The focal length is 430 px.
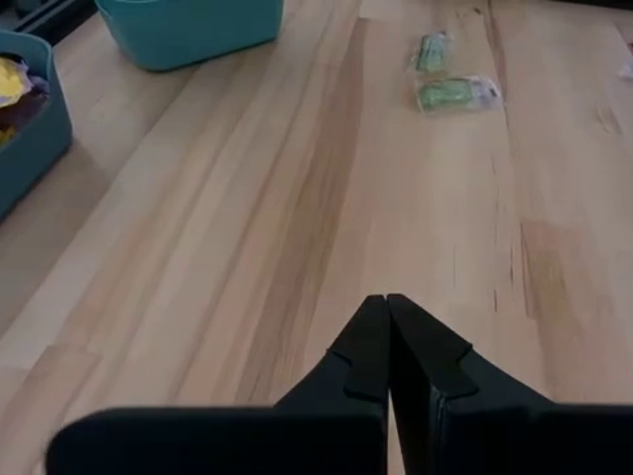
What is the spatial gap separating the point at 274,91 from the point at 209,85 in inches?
2.10

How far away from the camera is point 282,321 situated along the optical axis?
0.21 m

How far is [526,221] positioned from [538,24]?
0.992 ft

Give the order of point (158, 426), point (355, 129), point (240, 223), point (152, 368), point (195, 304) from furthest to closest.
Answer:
1. point (355, 129)
2. point (240, 223)
3. point (195, 304)
4. point (152, 368)
5. point (158, 426)

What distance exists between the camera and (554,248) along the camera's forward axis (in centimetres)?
24.5

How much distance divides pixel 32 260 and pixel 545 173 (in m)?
0.32

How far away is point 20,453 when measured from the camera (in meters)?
0.17

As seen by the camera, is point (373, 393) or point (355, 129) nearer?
point (373, 393)

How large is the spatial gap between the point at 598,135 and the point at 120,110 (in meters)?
0.36

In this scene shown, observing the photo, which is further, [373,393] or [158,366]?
[158,366]

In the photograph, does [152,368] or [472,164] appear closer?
[152,368]

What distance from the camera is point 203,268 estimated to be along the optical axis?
0.23m

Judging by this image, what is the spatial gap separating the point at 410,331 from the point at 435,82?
0.32 m

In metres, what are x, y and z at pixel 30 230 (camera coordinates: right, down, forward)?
(-0.160, -0.004, 0.247)

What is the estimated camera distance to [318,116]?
12.71 inches

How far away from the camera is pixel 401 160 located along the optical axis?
0.29 meters

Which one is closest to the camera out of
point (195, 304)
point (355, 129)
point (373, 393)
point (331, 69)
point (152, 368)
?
point (373, 393)

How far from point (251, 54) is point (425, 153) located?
0.613 ft

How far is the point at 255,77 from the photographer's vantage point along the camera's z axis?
0.36m

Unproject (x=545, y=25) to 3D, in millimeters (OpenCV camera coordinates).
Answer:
(245, -227, 441)

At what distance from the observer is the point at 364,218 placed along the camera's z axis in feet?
0.84

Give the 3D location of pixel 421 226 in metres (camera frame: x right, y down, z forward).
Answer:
(0.063, -0.007, 0.254)

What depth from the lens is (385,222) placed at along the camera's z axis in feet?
0.84
